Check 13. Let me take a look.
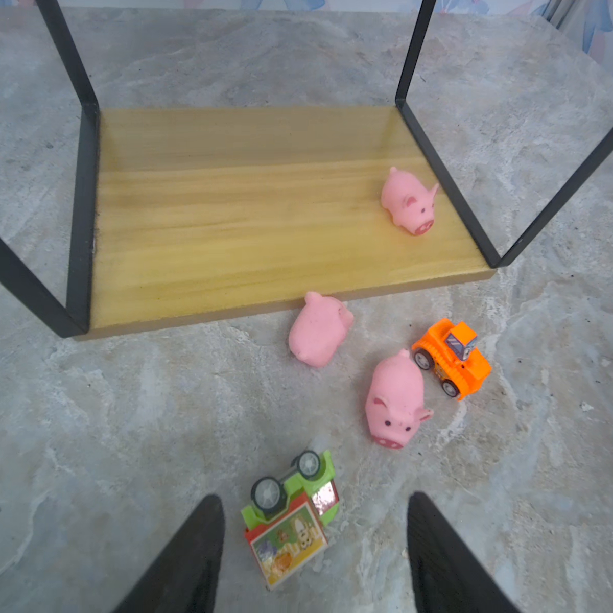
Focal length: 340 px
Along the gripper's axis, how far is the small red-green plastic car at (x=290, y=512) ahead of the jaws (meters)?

0.038

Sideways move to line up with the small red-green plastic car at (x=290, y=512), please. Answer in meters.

0.010 left

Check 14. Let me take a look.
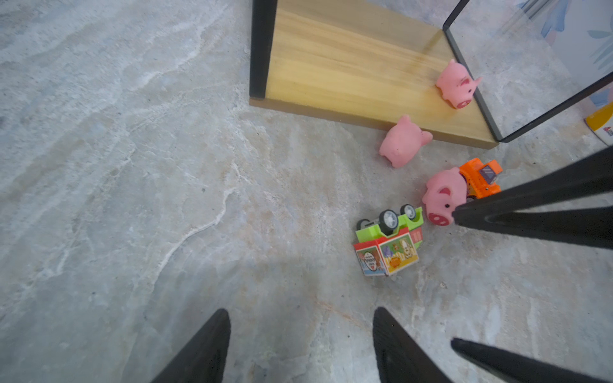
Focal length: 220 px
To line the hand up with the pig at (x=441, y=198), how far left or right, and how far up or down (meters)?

0.119 right; 0.005 up

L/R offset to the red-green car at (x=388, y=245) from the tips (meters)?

0.058 right

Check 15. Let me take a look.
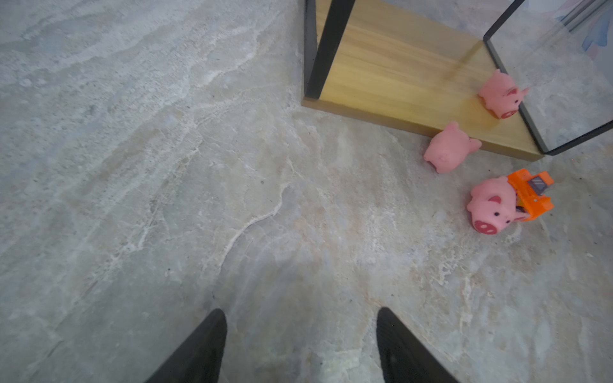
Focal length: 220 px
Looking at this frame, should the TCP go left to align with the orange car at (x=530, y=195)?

no

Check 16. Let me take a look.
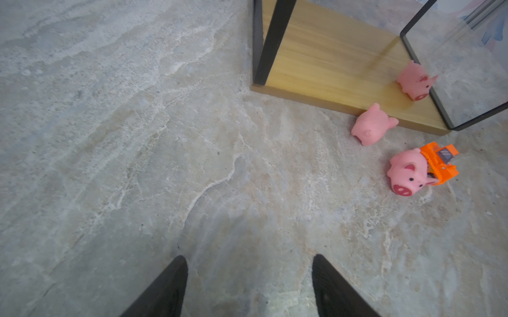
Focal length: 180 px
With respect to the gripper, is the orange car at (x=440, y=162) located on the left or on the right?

right

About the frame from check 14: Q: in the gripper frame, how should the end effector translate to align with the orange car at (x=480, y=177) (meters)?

0.170 right; 0.012 up

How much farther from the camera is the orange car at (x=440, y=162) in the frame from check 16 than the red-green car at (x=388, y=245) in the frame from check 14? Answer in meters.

0.057

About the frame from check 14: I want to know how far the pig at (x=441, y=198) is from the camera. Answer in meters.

0.180

